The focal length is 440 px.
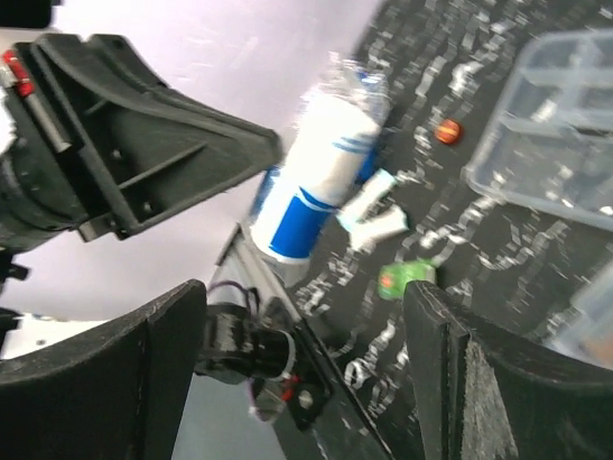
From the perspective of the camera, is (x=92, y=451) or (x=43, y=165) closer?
(x=92, y=451)

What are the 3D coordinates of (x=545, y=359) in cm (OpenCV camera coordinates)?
(4.3, 2.3, 7.6)

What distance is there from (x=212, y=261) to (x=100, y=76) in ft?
2.122

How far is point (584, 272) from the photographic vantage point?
1.071 feet

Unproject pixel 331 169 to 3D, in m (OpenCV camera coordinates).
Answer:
(0.011, -0.027, 0.197)

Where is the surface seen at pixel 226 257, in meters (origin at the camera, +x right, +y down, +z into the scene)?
(-0.149, 0.052, 0.840)

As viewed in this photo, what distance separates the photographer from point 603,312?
0.205 metres

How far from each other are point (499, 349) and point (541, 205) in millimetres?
333

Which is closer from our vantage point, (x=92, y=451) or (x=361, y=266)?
(x=92, y=451)

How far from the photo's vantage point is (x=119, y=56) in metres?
0.232

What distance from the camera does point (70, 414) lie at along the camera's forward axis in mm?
68

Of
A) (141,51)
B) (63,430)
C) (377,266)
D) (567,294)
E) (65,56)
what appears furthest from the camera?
(141,51)

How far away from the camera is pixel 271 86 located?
2.344 feet

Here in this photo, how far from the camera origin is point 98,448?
7.6cm

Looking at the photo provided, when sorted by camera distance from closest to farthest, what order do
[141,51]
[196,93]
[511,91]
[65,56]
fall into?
[65,56] < [511,91] < [141,51] < [196,93]

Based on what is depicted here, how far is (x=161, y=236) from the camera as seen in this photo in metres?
0.781

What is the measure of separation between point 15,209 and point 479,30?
0.485 m

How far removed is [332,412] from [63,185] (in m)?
0.390

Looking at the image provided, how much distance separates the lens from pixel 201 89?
680 mm

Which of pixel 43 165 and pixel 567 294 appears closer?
pixel 43 165

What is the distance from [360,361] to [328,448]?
10.2 cm

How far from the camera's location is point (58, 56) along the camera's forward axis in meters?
0.207

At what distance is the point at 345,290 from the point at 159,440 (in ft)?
1.459
